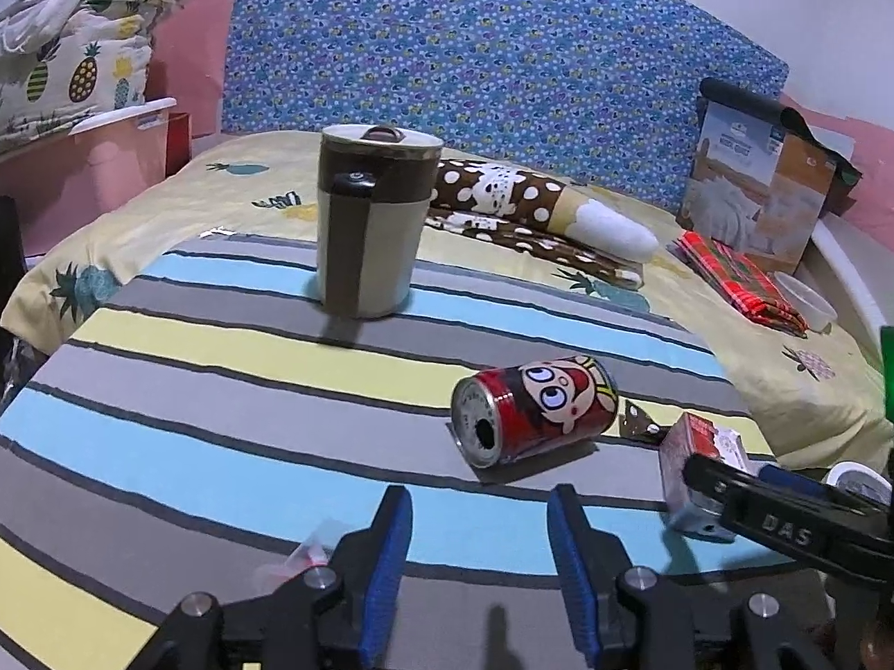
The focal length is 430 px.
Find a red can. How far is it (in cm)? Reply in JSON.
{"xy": [535, 408], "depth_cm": 20.9}
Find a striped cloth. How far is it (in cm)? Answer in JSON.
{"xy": [734, 277], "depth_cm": 84.1}
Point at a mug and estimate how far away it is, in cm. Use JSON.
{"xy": [377, 174], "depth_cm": 23.5}
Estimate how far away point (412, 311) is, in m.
0.34
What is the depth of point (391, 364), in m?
0.28
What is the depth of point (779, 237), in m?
1.02
